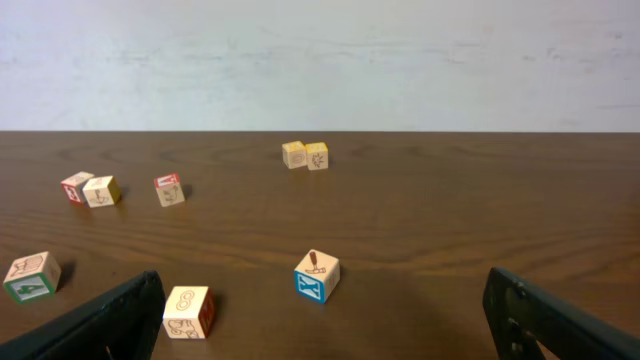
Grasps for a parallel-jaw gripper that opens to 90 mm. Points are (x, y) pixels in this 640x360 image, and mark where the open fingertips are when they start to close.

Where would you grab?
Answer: [[281, 167], [328, 158]]

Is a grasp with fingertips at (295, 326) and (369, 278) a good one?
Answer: No

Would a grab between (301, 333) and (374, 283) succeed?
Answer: No

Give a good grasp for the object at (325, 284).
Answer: [[282, 281], [353, 282]]

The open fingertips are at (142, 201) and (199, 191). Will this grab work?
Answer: Yes

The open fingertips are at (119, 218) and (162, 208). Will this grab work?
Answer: No

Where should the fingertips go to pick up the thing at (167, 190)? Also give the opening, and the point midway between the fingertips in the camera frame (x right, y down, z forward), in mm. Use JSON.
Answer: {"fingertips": [[151, 200], [190, 191]], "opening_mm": 48, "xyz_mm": [-191, 23, 425]}

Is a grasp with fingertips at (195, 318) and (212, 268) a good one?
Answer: No

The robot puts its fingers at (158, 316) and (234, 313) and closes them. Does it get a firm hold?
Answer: Yes

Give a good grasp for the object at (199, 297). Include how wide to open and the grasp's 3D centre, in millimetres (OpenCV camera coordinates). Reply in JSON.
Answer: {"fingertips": [[163, 320], [223, 321]], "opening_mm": 51, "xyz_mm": [-103, 117, 267]}

